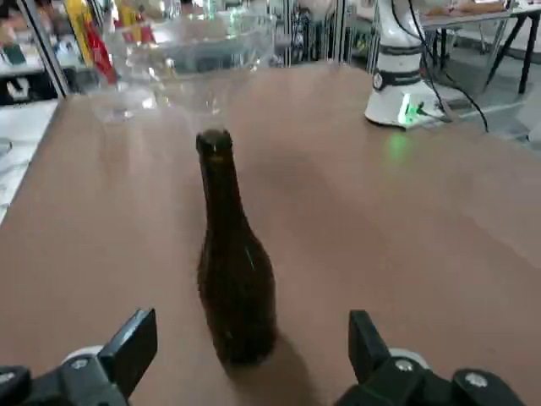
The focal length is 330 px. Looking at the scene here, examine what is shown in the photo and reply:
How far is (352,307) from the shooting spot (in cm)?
46.7

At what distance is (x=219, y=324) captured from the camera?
1.237 ft

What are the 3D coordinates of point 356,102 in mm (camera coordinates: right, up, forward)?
(267, 333, 1038)

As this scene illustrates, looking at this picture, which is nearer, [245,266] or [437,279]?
[245,266]

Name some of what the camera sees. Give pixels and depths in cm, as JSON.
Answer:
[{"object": "dark bottle", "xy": [233, 270], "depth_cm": 33.9}]

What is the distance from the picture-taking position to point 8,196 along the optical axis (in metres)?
0.71

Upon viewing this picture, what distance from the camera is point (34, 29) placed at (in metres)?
1.19

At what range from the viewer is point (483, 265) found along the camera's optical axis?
51.6cm

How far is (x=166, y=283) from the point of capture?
0.51m

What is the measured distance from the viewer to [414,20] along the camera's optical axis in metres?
0.78

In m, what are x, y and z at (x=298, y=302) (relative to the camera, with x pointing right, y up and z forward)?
(0.039, -0.138, 0.478)

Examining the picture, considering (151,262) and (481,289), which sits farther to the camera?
(151,262)

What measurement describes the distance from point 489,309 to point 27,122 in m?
1.28

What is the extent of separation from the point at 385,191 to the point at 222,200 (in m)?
0.47

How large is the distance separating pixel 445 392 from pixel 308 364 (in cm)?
34.8

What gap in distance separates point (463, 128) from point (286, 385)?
2.685 ft

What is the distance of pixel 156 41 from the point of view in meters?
0.22

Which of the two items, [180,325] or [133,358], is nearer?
[133,358]
